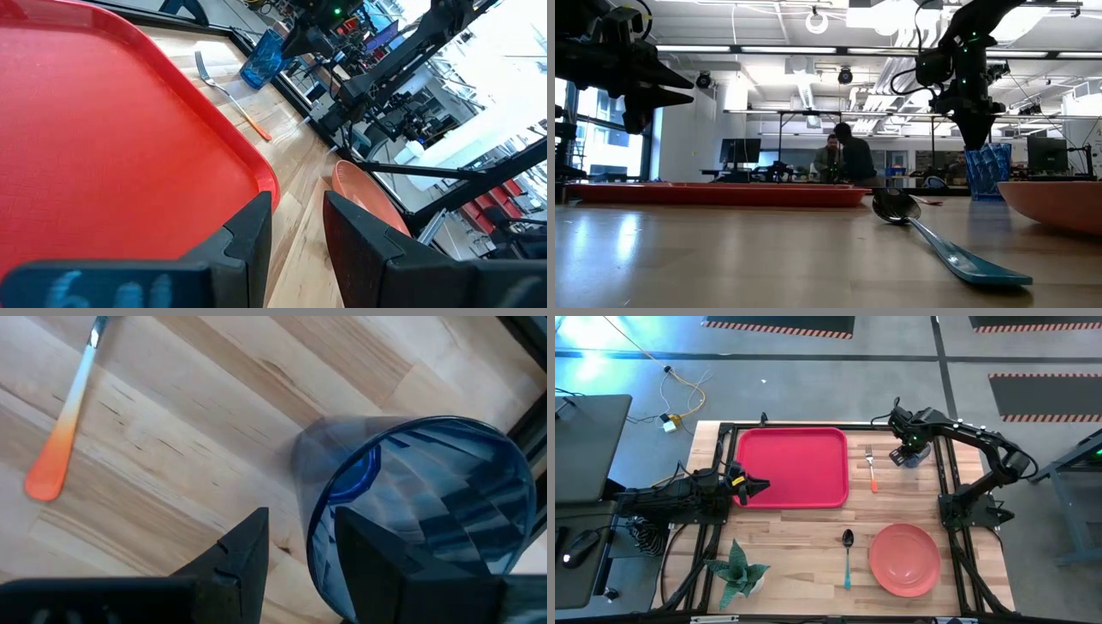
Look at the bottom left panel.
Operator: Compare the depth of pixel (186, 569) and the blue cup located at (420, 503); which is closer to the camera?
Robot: Pixel (186, 569).
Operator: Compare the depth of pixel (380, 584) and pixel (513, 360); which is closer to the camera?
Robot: Pixel (380, 584).
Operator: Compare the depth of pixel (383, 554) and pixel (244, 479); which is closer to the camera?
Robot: Pixel (383, 554).
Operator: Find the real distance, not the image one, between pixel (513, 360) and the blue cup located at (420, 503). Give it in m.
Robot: About 0.131 m.
